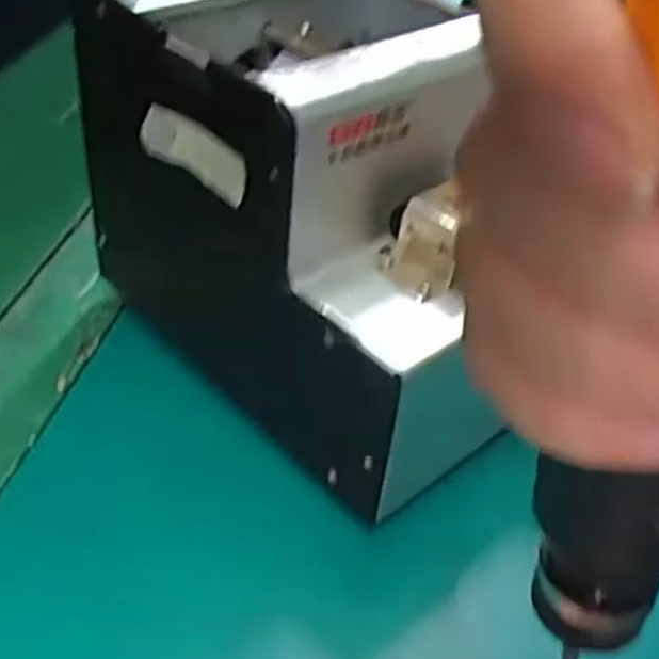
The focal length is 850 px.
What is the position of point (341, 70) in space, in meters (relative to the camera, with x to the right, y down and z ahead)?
(0.004, -0.083, 0.271)

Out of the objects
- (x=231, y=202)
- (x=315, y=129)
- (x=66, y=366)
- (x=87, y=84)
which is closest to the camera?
(x=315, y=129)

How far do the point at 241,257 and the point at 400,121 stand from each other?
0.071m

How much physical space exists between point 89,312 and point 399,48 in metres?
0.192

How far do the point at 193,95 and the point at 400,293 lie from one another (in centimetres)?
9.6

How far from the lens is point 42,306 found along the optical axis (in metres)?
0.397

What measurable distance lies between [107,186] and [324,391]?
0.139 m

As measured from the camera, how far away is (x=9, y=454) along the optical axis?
1.065ft

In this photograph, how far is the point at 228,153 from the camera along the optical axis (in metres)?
0.278

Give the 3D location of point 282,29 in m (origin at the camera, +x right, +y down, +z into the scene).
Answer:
(-0.019, -0.119, 0.334)

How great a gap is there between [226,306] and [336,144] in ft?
0.268

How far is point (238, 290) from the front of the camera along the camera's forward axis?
30.4cm

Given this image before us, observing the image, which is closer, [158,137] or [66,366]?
[158,137]

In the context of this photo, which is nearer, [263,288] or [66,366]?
[263,288]

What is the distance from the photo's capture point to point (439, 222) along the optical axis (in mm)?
286

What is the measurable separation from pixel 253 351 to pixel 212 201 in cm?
5.9

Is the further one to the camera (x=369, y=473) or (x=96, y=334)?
(x=96, y=334)

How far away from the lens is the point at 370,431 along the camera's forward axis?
282 mm

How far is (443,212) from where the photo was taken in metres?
0.287

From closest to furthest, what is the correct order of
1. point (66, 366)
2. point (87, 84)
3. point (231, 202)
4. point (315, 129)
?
point (315, 129)
point (231, 202)
point (87, 84)
point (66, 366)

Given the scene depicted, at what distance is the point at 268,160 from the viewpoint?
264mm

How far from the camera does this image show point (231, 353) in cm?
33.0

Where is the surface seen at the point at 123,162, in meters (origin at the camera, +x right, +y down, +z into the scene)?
(-0.082, -0.066, 0.337)
